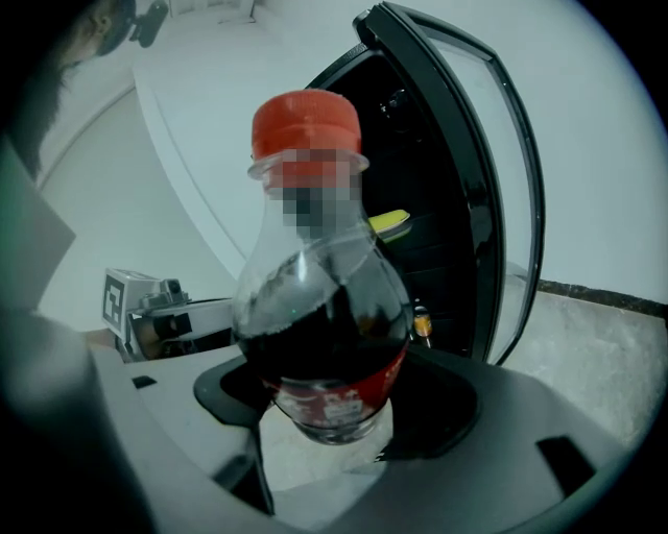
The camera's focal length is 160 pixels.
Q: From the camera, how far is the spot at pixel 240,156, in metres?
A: 0.602 m.
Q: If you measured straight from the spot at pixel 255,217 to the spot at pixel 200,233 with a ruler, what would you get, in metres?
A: 0.266 m.
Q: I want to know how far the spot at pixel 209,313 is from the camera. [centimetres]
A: 12.8 cm.
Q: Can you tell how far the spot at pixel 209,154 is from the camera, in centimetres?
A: 53.6 cm.
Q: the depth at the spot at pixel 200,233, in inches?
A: 23.1 in.
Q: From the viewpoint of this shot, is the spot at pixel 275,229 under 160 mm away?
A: Yes.
